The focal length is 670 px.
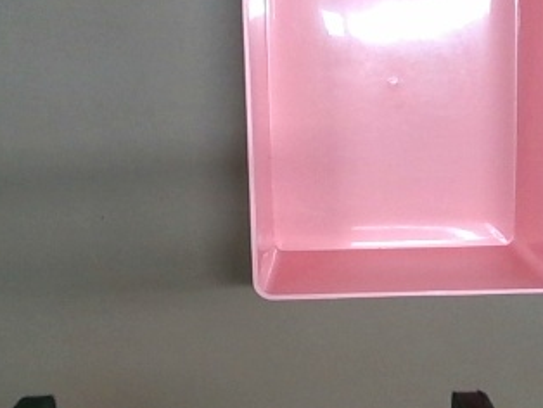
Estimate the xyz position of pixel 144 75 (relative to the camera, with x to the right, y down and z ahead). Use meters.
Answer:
(-0.112, -0.115, 0.592)

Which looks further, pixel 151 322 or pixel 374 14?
pixel 151 322

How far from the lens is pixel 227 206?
2.013 feet

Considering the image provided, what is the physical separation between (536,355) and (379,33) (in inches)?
13.12

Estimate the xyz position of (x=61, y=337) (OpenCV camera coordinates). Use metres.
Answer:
(-0.198, 0.126, 0.651)

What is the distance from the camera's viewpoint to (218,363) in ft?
2.123

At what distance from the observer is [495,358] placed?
2.063ft

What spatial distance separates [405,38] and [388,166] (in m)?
0.114

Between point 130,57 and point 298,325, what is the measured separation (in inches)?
11.36

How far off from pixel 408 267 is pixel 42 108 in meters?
0.353

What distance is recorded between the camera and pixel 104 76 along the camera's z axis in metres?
0.595

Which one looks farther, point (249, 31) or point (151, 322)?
point (151, 322)

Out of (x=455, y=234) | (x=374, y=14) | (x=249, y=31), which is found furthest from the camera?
(x=455, y=234)

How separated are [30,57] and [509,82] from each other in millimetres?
423

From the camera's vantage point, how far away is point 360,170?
0.598 metres

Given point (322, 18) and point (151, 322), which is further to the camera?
point (151, 322)

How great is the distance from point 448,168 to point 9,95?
1.308ft

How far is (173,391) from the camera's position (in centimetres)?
65.6

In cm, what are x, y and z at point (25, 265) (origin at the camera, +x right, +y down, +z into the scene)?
(-22.9, 5.6, 63.7)

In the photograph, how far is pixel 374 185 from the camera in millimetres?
600

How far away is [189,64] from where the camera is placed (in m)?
0.588

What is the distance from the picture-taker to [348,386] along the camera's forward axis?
0.644m

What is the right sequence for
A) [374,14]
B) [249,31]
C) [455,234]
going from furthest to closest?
[455,234]
[374,14]
[249,31]
